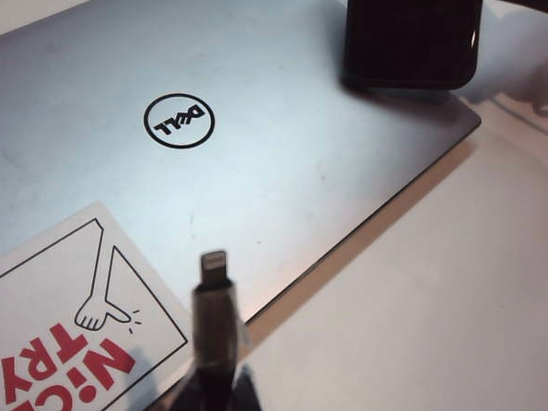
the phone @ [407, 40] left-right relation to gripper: right
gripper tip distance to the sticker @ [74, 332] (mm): 114
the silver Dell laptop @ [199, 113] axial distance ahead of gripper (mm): 180
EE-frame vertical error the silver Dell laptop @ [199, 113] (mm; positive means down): -12
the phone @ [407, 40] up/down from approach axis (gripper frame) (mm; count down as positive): -48
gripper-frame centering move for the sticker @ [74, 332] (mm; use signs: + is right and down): [-73, 54]
